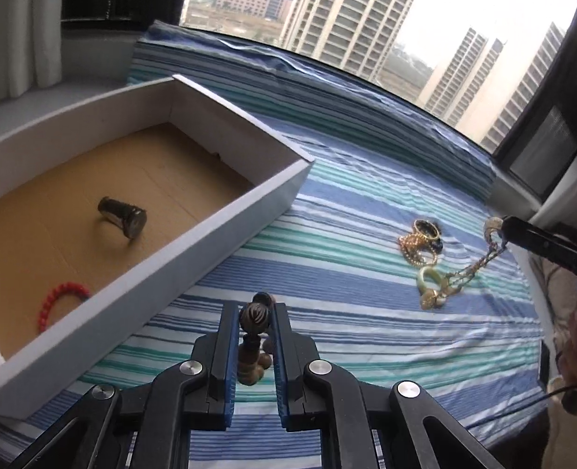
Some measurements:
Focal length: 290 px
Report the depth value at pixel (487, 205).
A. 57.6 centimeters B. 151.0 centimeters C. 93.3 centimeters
C
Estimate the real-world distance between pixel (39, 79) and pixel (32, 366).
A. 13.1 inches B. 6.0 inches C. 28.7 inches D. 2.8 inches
C
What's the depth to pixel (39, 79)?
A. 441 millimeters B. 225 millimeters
A
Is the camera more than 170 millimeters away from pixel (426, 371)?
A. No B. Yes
B
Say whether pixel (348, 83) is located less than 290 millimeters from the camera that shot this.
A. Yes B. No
B
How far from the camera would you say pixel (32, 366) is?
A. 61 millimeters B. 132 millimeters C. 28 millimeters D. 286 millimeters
B
